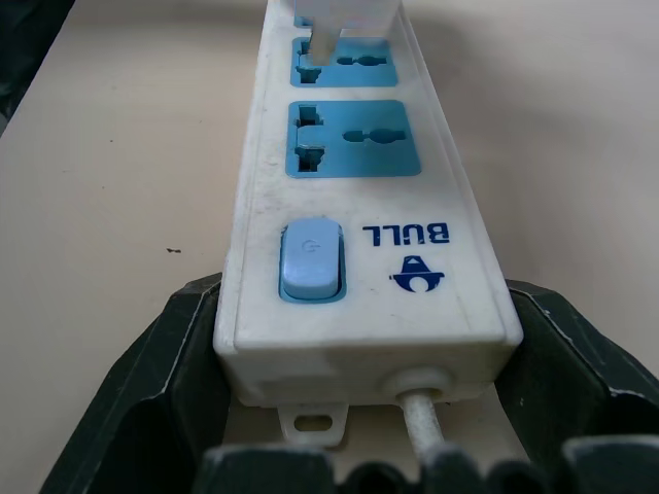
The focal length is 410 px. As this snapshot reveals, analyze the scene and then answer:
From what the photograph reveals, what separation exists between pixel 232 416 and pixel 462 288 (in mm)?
57

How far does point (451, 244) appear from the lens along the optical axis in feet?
0.260

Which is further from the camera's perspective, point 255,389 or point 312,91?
point 312,91

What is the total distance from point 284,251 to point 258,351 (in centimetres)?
1.8

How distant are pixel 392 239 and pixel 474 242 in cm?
1.6

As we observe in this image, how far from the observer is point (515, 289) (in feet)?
0.257

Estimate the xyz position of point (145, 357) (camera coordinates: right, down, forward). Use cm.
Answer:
(-2.7, 1.7, 6.2)

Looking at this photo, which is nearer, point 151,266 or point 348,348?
point 348,348

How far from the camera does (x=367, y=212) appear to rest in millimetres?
84

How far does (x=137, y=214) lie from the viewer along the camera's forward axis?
0.118 m

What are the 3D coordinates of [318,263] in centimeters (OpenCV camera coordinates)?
(-0.1, 0.3, 7.3)

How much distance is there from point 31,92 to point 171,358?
146mm

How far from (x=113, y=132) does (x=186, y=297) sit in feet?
0.309

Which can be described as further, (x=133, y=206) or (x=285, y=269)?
(x=133, y=206)

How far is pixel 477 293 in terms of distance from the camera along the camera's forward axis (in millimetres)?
73

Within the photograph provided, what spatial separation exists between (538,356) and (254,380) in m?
0.050

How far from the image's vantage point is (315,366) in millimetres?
72

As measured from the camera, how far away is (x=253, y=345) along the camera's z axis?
0.220ft

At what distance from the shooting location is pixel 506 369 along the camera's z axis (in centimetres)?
7.7

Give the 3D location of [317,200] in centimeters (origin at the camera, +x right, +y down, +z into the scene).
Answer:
(-0.1, -1.0, 8.6)

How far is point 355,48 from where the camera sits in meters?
0.123
